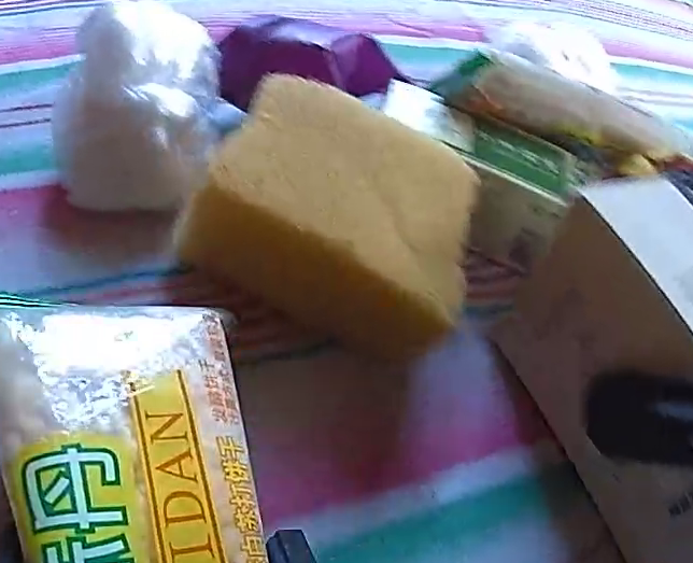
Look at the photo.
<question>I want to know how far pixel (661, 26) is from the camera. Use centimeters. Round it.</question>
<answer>~43 centimeters</answer>
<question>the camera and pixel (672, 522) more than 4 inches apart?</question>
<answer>yep</answer>
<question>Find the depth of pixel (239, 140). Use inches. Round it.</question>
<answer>~6 inches</answer>
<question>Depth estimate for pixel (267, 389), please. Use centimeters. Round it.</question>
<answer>~15 centimeters</answer>
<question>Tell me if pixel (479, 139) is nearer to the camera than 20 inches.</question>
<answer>yep</answer>
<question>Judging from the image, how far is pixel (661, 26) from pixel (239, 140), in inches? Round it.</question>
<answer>~16 inches</answer>
